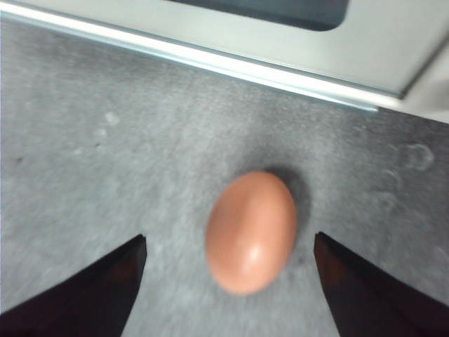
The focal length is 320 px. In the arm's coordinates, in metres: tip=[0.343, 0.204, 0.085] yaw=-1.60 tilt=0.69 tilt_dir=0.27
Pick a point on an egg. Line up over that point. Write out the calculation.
Egg: pixel (251, 231)
Going straight down, the gripper lands at: (243, 245)
Error right in the picture ≈ 0.004 m
Error up in the picture ≈ 0.007 m
Picture right, in the arm's axes = (cos(yaw), sin(yaw)) = (cos(-1.60), sin(-1.60)) = (-0.029, -1.000)
Picture up, in the arm's axes = (-sin(yaw), cos(yaw)) = (1.000, -0.029)
Move = error right × picture right + error up × picture up = 0.004 × (-0.029, -1.000) + 0.007 × (1.000, -0.029) = (0.007, -0.004) m
Goal = tip + move = (0.343, 0.204) + (0.007, -0.004) = (0.350, 0.200) m
Length of the move = √(0.007² + (-0.004)²) = 0.008 m
Lined up before moving (within 0.02 m)? 0.008 < 0.02, so yes
